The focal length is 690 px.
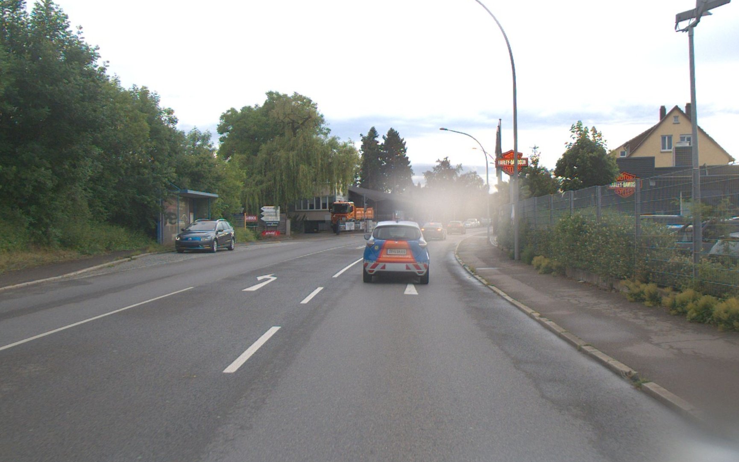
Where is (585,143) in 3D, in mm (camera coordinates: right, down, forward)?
(8415, -3252, 26591)

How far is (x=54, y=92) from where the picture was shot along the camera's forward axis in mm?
23410

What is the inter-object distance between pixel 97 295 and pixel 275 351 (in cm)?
744

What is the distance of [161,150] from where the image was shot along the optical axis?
3682 centimetres

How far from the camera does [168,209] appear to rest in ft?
122

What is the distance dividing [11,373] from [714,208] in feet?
30.3

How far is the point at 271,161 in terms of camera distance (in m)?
68.9

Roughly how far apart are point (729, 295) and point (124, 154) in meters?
30.2

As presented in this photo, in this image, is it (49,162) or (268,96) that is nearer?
(49,162)

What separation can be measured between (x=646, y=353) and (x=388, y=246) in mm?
9600

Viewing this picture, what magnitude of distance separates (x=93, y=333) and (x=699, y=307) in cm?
851

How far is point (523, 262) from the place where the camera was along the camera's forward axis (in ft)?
76.7

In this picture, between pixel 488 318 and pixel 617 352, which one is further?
pixel 488 318

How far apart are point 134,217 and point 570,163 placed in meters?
21.5

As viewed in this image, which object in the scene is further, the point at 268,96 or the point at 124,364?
the point at 268,96

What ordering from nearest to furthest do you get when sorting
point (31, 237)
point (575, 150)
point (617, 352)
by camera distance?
point (617, 352), point (31, 237), point (575, 150)

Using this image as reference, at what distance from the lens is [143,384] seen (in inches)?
254

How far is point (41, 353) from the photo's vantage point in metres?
8.06

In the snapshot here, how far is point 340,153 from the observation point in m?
71.0

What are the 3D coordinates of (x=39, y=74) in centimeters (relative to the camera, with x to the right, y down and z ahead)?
(-1078, -489, 2281)

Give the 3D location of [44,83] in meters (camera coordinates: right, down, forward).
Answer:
(-11.03, -4.76, 23.65)

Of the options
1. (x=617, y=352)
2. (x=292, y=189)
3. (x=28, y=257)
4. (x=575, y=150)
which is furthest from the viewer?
(x=292, y=189)

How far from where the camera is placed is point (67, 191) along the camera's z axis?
86.8 feet
